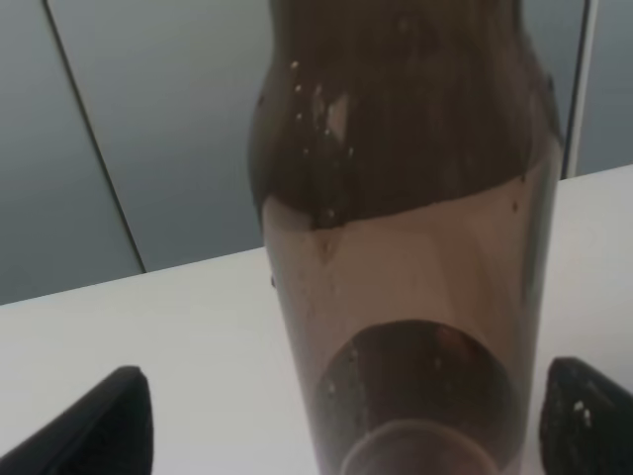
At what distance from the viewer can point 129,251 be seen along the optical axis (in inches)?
20.47

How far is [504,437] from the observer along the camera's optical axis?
156 mm

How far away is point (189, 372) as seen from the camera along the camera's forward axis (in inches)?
11.55

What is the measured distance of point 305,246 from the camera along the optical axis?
4.80 inches

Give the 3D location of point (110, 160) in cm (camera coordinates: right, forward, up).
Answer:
(-16.6, 47.4, 6.3)

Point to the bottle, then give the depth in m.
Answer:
[406,247], 0.117 m

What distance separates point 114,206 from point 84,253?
0.05 m

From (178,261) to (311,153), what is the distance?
1.454ft

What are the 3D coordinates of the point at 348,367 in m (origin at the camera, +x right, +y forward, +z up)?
(0.006, 0.137, -0.029)

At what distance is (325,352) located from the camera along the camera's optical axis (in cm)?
13.7

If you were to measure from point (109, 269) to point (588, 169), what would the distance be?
1.550 feet

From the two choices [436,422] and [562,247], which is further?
[562,247]

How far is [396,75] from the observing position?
0.10m

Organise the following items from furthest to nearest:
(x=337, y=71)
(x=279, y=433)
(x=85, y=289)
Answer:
(x=85, y=289)
(x=279, y=433)
(x=337, y=71)

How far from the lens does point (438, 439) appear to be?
145mm

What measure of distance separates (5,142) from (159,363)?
0.832ft

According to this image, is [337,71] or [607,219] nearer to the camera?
[337,71]

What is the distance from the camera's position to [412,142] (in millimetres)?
108
